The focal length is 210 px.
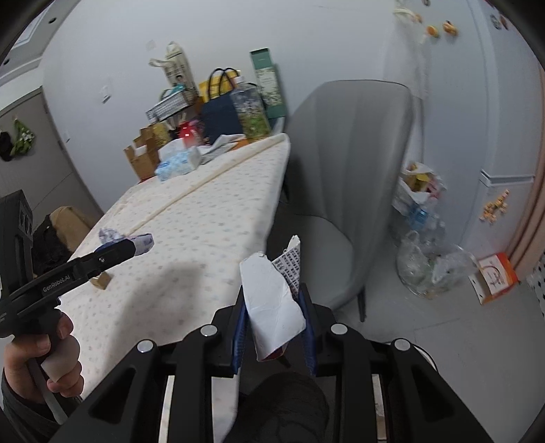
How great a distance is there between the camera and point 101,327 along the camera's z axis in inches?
9.01

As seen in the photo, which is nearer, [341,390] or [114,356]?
[341,390]

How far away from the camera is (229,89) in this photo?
756 millimetres

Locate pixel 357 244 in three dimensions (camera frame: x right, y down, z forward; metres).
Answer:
(0.220, 0.058, 0.524)

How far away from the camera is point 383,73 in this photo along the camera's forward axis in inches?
29.35

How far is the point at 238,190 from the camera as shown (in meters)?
0.427

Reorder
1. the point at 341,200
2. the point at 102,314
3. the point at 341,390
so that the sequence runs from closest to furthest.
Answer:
the point at 341,390
the point at 102,314
the point at 341,200

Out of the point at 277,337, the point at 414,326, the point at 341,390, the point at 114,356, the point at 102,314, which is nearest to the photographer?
the point at 341,390

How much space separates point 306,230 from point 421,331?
2.258ft

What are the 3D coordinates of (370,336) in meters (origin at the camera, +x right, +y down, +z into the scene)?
(0.420, 0.481, 0.744)

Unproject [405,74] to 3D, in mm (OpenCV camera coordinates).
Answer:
(626, -712, 686)

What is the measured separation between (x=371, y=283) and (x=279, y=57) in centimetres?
117.2

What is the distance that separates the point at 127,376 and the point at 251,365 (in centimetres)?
92.7

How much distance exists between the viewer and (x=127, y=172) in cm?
129.3

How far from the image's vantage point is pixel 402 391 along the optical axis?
0.039 meters

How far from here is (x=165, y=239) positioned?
36.2cm

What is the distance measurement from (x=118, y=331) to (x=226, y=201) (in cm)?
29.9

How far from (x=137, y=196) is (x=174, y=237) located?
0.378m

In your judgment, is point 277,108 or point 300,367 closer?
point 300,367

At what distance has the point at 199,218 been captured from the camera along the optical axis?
0.384 metres

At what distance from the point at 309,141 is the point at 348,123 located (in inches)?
6.12

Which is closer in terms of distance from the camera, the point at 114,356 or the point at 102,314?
the point at 114,356

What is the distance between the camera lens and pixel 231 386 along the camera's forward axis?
0.562 ft
